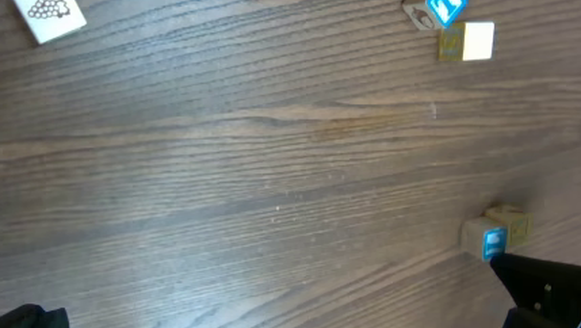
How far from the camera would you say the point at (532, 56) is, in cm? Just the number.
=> 44.8
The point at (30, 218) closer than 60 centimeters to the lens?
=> Yes.
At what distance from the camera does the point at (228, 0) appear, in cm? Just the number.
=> 31.3
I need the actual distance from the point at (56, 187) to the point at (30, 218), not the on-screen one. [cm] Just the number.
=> 2.8
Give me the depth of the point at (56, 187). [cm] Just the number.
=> 29.4
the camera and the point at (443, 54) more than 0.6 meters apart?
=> No.
